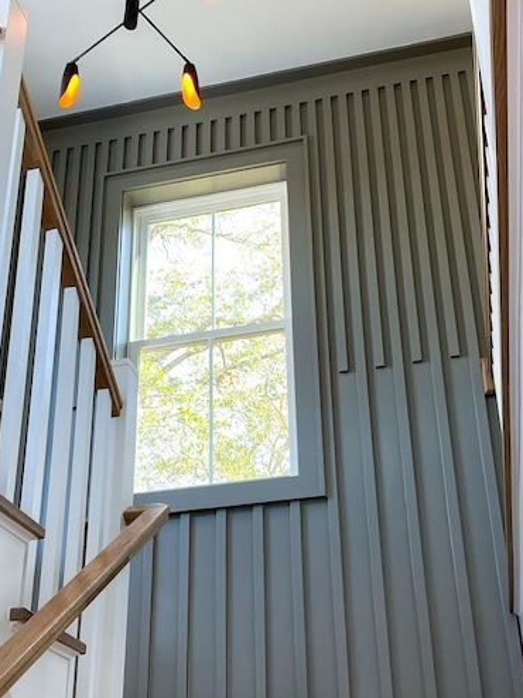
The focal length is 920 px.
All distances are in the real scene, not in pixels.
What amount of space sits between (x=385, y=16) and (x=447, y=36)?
310mm

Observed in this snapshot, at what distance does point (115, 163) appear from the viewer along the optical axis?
4.64 meters

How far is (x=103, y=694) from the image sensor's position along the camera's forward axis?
212cm

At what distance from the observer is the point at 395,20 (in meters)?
4.36

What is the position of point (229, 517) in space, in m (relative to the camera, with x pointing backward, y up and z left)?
(-3.59, -0.67, 0.13)

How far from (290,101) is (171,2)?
70 cm

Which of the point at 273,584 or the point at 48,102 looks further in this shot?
the point at 48,102

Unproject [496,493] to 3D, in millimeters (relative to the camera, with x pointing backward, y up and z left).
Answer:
(-3353, -536, -871)

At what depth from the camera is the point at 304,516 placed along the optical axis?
3524 millimetres

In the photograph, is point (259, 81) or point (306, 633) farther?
point (259, 81)

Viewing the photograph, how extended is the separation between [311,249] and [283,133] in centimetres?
67

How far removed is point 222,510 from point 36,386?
167cm

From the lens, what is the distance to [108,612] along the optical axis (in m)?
2.22

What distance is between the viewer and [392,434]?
11.8 feet

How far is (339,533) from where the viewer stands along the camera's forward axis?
3.45 meters

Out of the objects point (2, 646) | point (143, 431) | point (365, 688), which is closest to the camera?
point (2, 646)

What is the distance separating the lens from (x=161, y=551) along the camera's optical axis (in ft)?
11.8

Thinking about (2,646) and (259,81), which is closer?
(2,646)

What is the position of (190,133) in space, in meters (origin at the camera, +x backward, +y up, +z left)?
(-4.61, 1.04, 0.35)

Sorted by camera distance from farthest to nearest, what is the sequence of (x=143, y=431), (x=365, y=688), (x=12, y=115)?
(x=143, y=431) > (x=365, y=688) > (x=12, y=115)

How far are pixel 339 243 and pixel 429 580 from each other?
5.17 ft

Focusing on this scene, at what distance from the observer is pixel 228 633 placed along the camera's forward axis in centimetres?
336

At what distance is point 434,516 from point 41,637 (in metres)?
2.08
